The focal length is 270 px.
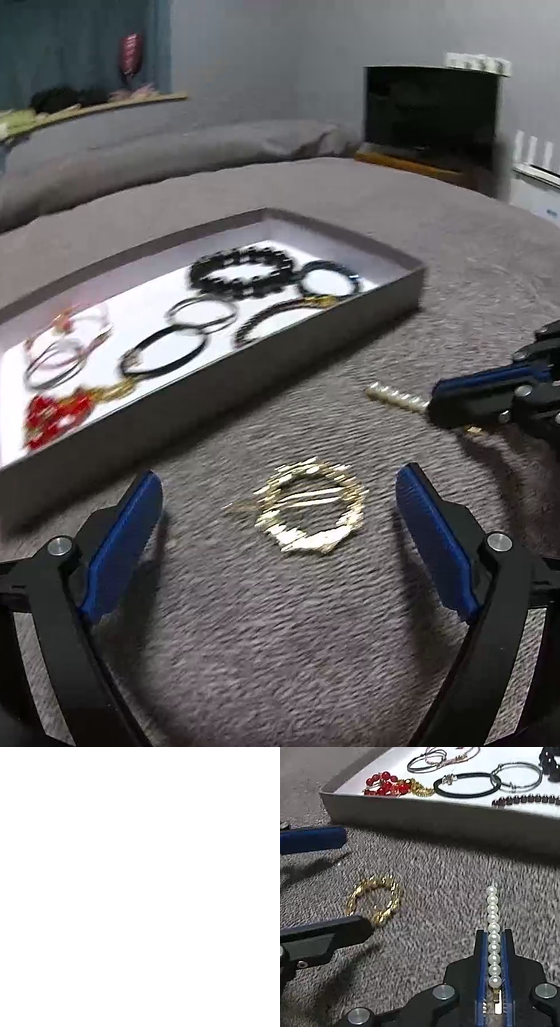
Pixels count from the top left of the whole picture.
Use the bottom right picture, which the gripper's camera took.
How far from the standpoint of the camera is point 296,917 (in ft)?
0.618

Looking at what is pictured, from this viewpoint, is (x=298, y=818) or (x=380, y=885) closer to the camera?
(x=380, y=885)

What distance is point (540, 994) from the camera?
0.073 meters

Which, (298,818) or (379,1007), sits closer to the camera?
(379,1007)

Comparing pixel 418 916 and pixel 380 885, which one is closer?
pixel 418 916

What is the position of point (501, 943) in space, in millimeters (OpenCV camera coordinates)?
(33, 23, 108)

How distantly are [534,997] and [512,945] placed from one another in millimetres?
31

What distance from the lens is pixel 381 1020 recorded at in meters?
0.077

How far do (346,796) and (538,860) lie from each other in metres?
0.158

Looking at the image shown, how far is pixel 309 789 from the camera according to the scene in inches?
14.08

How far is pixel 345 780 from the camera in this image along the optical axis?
0.873 ft

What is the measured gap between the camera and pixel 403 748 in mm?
315

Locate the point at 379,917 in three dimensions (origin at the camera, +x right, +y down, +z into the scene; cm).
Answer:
(-2.4, 1.8, 15.8)

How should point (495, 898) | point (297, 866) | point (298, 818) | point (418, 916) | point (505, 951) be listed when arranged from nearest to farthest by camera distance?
point (505, 951) → point (495, 898) → point (418, 916) → point (297, 866) → point (298, 818)

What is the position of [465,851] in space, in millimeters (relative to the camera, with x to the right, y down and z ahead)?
(29, -23, 172)

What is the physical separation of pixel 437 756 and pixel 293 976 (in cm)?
27.4

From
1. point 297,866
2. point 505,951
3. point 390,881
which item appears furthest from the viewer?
point 297,866

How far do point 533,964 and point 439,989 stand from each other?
3.6cm

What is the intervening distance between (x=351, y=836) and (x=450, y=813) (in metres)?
0.102

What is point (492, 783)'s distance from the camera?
22.1cm

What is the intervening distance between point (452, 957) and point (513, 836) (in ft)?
0.252

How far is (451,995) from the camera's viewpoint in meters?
0.079

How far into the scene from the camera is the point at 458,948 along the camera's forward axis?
0.133 metres
